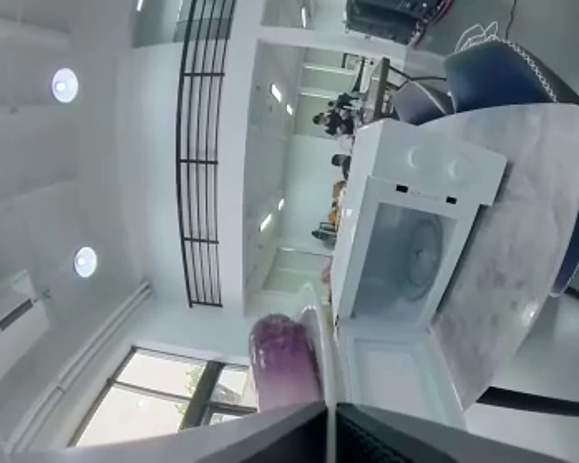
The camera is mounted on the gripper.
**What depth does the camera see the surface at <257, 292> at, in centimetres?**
577.7 cm

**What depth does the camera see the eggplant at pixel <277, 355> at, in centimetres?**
11.7 cm

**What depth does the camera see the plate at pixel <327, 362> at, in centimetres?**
10.2 cm

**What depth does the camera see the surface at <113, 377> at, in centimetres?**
380.2 cm

